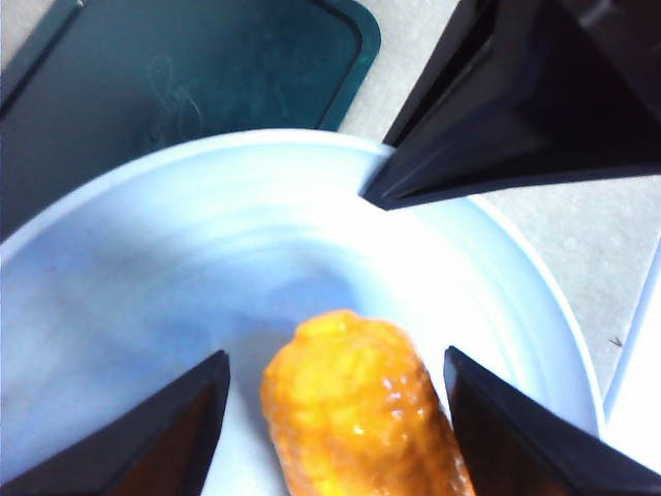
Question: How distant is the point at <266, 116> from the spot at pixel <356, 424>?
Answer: 21.0 cm

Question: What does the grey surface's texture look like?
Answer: It looks finely speckled.

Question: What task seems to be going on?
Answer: The gripper seems to be picking up or placing an object at a light blue dish.

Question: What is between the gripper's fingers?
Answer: a shiny orange object

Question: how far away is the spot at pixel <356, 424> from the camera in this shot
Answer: 10.4 cm

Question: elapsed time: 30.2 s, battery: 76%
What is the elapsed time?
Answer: 30.2 s

